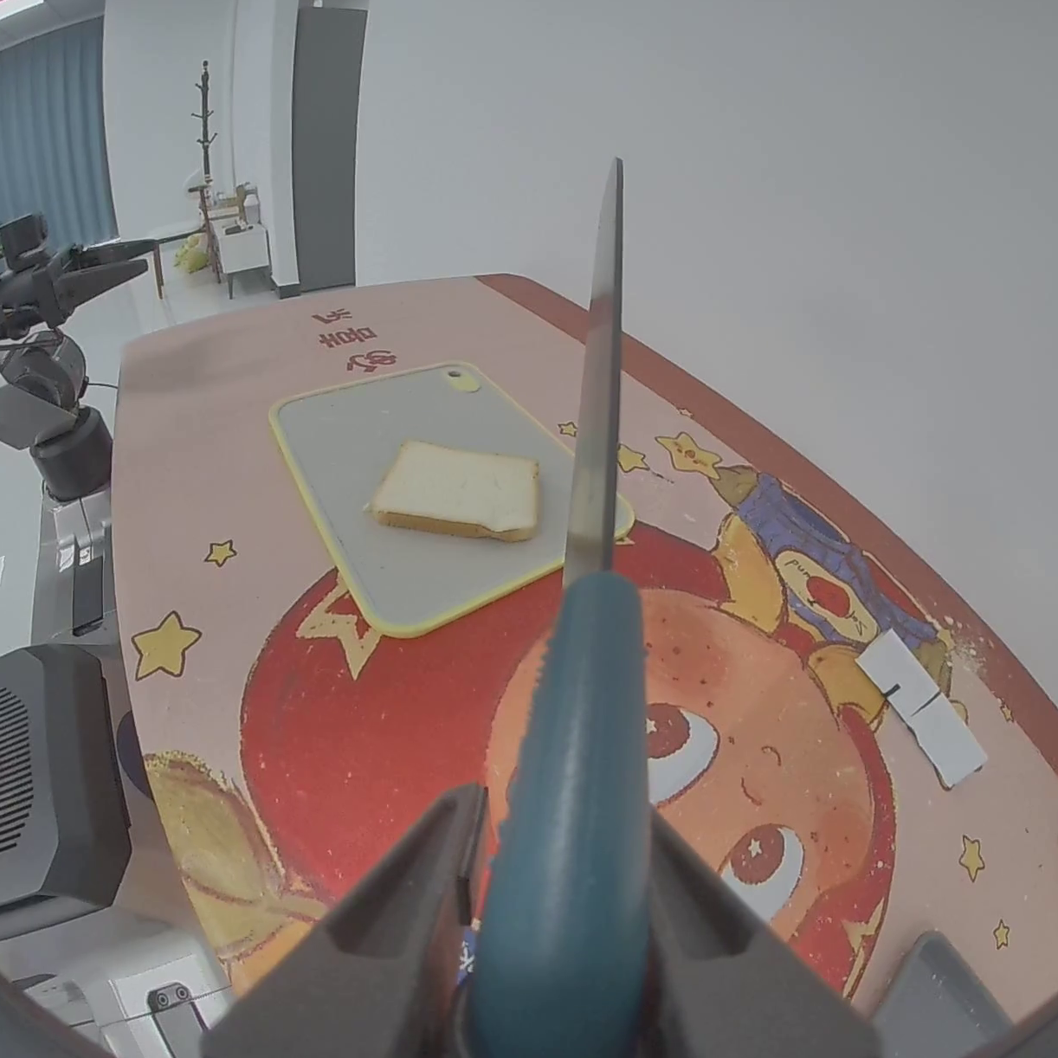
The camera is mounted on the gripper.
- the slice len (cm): 10
